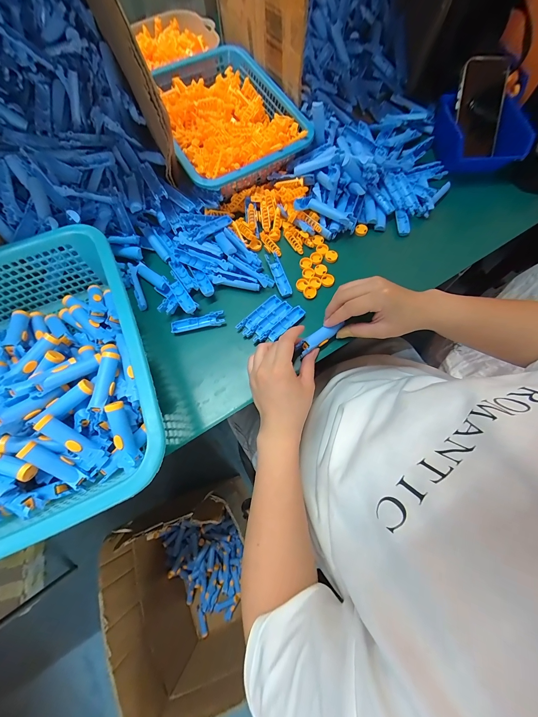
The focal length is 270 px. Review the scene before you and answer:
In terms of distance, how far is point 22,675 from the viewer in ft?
2.513

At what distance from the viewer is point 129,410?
0.326 meters

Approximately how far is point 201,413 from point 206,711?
25.55 inches

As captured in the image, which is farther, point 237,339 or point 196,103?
point 196,103

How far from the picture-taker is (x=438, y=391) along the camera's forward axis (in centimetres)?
30.7

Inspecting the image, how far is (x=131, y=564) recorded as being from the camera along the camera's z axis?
0.690 metres

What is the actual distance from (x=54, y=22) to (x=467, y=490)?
718mm

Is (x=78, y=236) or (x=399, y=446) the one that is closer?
(x=399, y=446)

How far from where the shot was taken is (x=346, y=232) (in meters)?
0.437

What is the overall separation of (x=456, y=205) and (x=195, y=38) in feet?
1.919

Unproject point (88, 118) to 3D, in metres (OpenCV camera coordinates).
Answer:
(-0.282, -0.375, 0.419)

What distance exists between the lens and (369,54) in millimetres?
504

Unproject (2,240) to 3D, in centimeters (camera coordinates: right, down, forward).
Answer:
(-37.1, -16.5, 37.4)

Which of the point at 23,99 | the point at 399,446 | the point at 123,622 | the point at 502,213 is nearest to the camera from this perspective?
the point at 399,446

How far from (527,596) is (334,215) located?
0.449 m

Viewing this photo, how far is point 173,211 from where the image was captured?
1.407ft

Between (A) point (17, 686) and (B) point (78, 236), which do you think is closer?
(B) point (78, 236)

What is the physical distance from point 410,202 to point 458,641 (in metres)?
0.522

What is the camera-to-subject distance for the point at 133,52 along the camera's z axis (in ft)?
0.937

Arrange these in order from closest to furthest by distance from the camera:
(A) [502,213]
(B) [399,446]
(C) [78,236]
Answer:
(B) [399,446], (C) [78,236], (A) [502,213]

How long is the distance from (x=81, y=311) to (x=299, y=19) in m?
0.490

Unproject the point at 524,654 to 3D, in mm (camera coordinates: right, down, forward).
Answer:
(127, 148, 134)

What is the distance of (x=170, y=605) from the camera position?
0.784 m
